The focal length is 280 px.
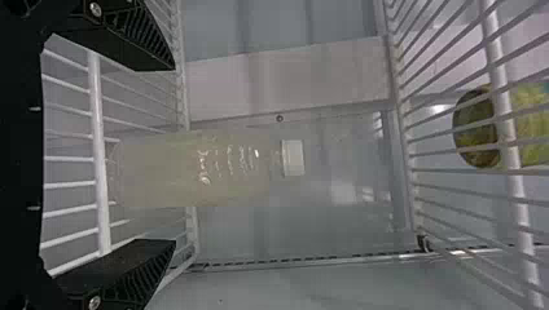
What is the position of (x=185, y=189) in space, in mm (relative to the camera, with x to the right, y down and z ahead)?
(-72, 27, 217)

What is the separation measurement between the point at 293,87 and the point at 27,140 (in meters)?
0.31

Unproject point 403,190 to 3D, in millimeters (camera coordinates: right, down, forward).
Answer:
(163, 48, 367)

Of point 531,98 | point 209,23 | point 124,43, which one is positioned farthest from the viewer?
point 209,23

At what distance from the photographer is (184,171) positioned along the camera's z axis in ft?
0.70

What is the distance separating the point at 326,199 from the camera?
37.9 cm

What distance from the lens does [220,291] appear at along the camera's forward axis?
278mm

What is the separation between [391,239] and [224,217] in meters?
0.22

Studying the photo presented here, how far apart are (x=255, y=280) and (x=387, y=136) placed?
246 millimetres

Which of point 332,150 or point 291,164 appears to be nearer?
point 291,164

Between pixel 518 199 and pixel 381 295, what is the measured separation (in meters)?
0.13

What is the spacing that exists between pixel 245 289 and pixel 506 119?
0.835ft

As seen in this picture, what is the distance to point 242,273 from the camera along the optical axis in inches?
12.63

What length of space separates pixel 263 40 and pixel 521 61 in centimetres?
32.5

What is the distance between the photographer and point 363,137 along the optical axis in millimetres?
380

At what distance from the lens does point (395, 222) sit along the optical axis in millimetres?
362

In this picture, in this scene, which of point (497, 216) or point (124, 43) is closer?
point (124, 43)

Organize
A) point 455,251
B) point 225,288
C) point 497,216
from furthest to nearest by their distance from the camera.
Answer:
point 497,216
point 455,251
point 225,288

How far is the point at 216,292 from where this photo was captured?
0.27m

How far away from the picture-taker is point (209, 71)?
1.247 feet

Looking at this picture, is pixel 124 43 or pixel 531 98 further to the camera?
pixel 531 98

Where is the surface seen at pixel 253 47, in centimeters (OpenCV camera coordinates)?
(-3.6, -15.1, 39.5)

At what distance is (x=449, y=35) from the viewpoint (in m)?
0.35
